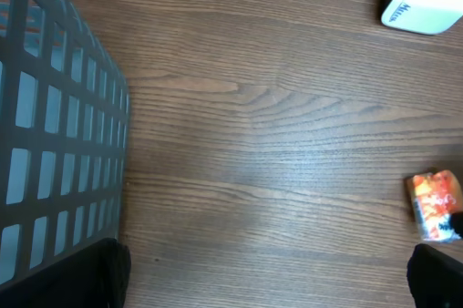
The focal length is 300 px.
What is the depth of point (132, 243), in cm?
34.2
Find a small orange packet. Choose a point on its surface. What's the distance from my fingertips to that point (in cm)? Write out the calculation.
Where the fingertips would meet: at (263, 257), depth ≈ 9.5 cm
Small orange packet: at (434, 189), depth ≈ 34.9 cm
Forward = object depth - fingertip depth = 34.9 - 9.5 = 25.4 cm
Right of the fingertips ≈ 20.1 cm
Down from the fingertips ≈ 1.0 cm
Distance = sqrt(forward^2 + right^2 + down^2) = sqrt(25.4^2 + 20.1^2 + 1.0^2) = 32.4 cm
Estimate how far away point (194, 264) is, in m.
0.35
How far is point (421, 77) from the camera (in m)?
0.39
